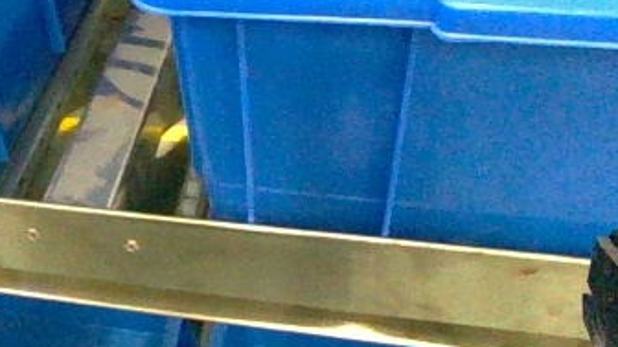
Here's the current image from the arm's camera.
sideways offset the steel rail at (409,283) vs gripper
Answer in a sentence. Relative to the jaws, the side-to-side position of the steel rail at (409,283) is 80 mm to the right.
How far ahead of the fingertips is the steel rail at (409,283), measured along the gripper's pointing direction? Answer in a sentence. The axial distance from the jaws to the steel rail at (409,283) is 180 mm.
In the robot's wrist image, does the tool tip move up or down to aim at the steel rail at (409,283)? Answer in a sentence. In the wrist camera frame, the gripper points at the steel rail at (409,283) by going down.
